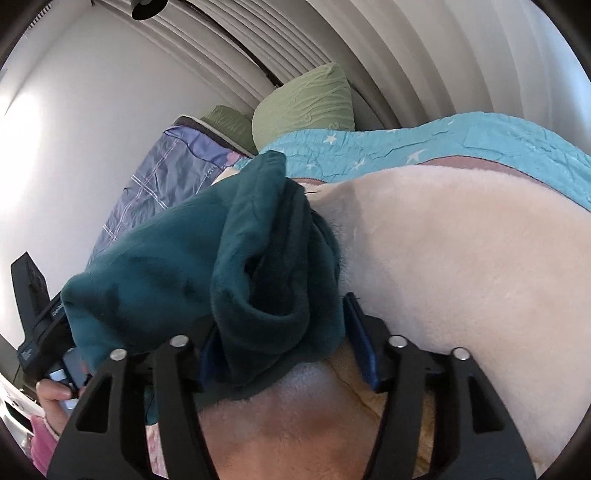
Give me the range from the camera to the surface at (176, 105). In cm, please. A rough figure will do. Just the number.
102
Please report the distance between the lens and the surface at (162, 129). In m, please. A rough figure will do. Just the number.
1.02
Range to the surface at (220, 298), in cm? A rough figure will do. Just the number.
7
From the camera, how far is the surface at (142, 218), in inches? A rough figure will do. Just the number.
35
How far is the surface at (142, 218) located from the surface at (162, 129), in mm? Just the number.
547
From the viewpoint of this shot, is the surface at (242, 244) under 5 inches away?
yes
